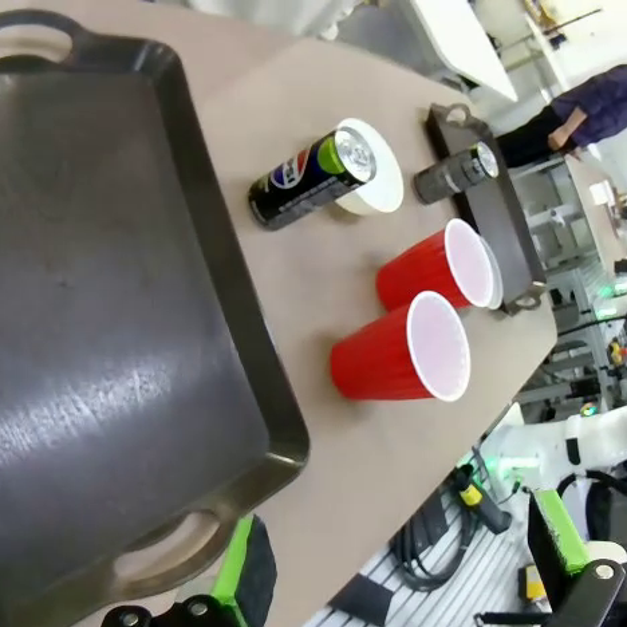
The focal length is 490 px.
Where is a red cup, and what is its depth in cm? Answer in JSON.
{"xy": [411, 354], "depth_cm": 39.6}
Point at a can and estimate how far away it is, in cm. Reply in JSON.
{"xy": [338, 164], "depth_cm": 37.9}
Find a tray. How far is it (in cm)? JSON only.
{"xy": [121, 401], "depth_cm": 30.4}
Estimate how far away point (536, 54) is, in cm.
333.3
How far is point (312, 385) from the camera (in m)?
0.457
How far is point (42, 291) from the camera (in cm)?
26.8
